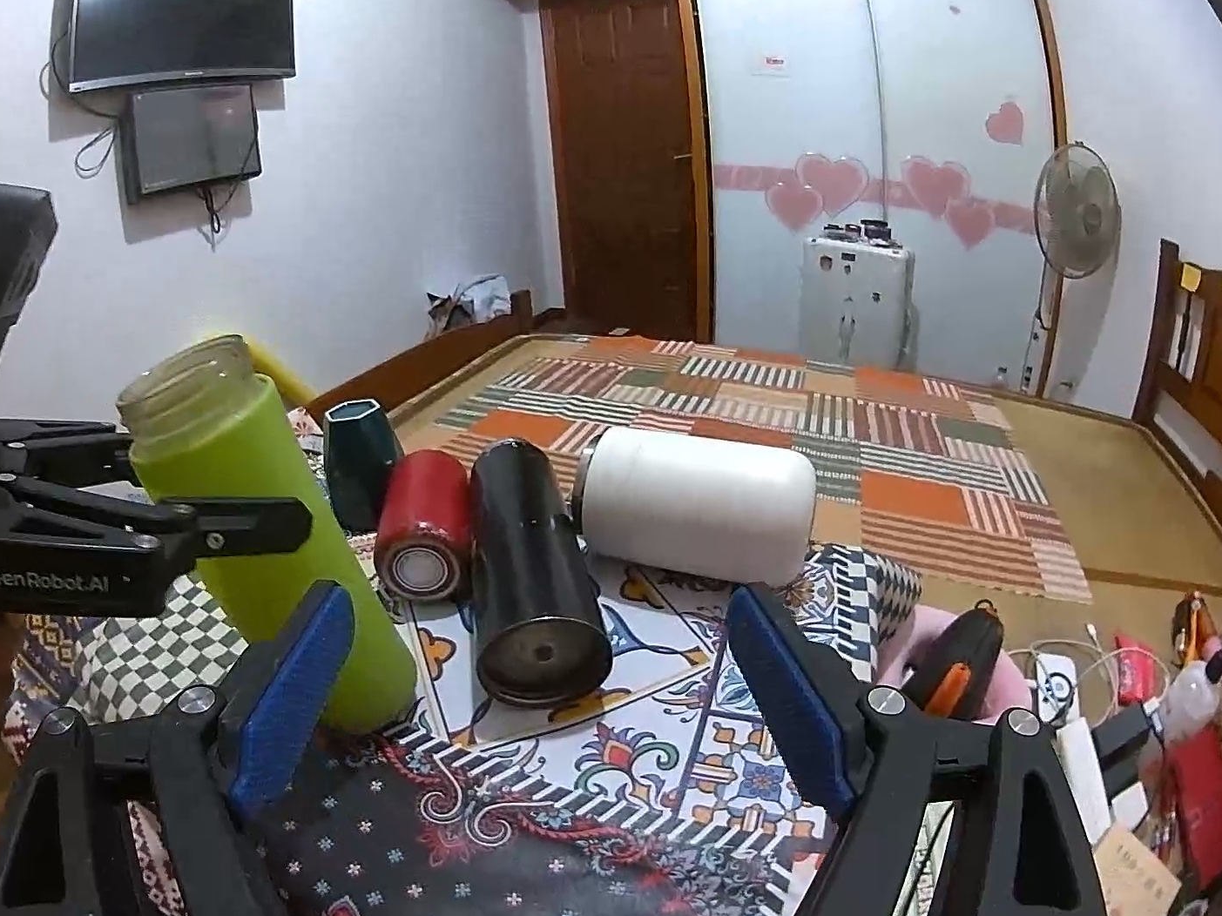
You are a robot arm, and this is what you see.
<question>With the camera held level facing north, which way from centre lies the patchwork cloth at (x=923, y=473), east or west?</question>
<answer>east</answer>
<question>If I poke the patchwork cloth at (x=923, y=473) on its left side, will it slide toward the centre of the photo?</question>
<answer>no</answer>
